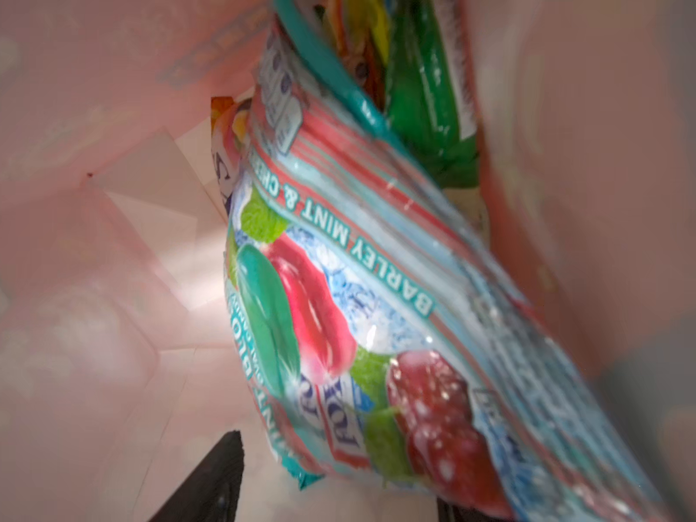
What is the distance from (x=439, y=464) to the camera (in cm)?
6.2

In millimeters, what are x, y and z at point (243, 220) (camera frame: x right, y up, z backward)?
(-32, 11, -88)

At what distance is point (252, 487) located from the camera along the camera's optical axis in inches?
6.28

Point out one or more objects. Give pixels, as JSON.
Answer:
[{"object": "green packet", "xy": [425, 99]}, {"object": "pale teal snack packet", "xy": [361, 294]}]

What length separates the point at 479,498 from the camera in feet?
0.199

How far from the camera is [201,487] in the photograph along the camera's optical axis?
0.065m

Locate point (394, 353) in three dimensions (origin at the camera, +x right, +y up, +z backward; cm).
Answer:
(1.1, -2.1, -7.1)

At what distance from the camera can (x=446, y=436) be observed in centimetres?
6.2

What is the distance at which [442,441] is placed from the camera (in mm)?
62

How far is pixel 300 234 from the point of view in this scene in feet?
0.262

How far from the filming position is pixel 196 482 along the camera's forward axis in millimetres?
67
